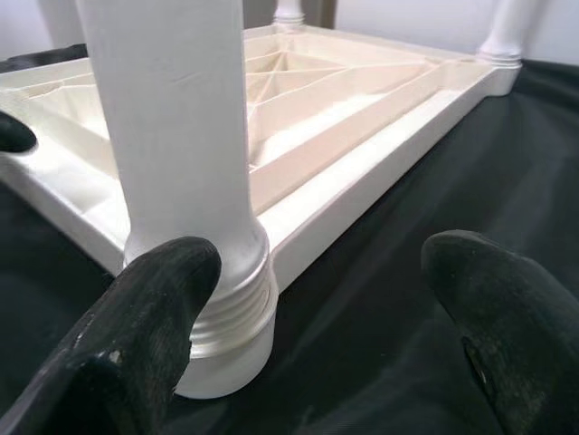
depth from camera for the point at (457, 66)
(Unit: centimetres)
Approximately 39.6 centimetres.
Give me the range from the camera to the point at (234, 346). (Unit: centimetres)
12.0 centimetres from the camera.
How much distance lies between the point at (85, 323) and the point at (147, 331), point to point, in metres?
Straight line: 0.010 metres.
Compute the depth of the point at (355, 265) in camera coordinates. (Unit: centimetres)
The depth is 19.2 centimetres.
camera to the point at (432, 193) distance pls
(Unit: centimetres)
I'd say 25.1 centimetres.
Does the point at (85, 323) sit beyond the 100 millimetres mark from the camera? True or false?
False.
